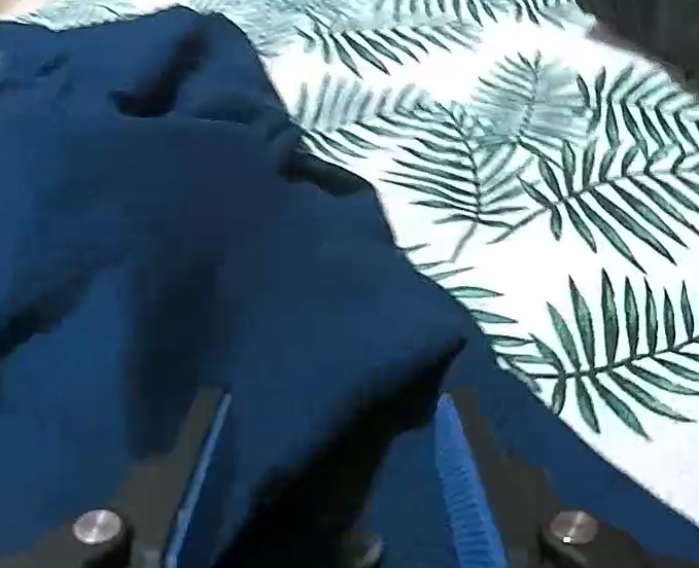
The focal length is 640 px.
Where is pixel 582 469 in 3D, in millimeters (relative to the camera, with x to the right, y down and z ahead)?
(72, 59, 182)

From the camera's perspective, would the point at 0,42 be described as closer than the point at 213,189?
No

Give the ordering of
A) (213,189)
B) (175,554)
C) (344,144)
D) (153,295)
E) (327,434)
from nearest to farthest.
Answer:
(175,554) < (327,434) < (153,295) < (213,189) < (344,144)

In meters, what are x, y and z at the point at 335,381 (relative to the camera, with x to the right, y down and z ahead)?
(-0.004, 0.030, 0.193)

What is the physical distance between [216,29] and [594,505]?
1.192ft

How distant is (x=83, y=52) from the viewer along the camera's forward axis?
403mm

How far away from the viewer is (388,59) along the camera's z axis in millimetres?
381

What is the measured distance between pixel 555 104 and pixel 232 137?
0.190m

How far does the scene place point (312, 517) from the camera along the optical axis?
0.573 ft

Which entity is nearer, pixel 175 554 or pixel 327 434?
pixel 175 554

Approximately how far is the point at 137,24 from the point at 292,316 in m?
0.316

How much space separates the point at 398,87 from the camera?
0.362 metres

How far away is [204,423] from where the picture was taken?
0.336 feet

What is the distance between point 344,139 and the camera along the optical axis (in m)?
0.332

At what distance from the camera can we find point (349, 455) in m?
0.190

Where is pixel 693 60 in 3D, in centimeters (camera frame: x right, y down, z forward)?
(19.6, -12.4, 30.4)

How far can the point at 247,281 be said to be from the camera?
0.224 metres

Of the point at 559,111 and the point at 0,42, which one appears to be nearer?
the point at 559,111

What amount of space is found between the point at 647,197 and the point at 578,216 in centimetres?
3.8

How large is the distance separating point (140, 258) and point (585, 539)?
18.5 cm

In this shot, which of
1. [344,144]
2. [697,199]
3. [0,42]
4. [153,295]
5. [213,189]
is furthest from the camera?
[0,42]

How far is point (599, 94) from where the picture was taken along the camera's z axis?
13.46 inches
